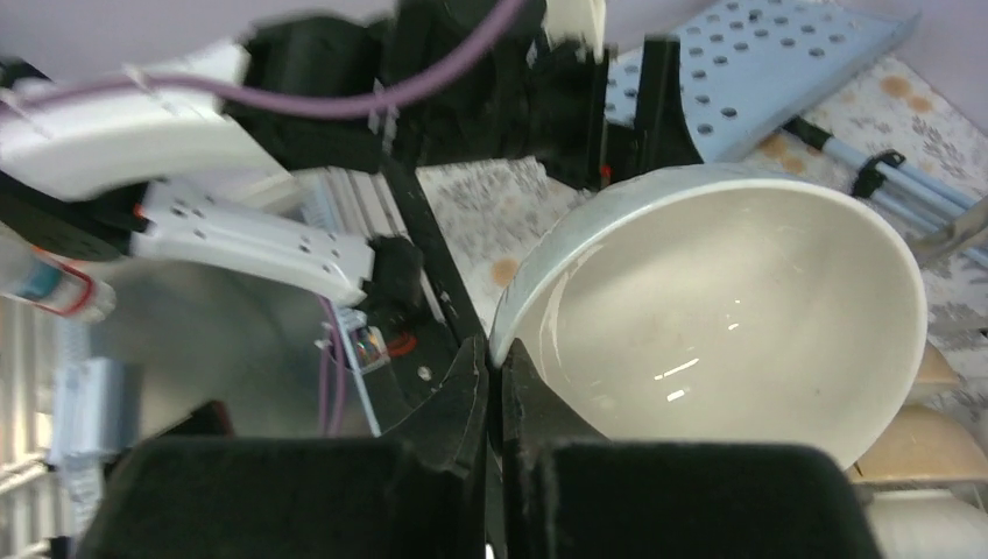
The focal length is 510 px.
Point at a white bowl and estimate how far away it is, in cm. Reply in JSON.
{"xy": [711, 305], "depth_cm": 17.1}
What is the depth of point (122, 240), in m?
0.38
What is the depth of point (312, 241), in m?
0.48
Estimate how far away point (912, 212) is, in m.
0.60
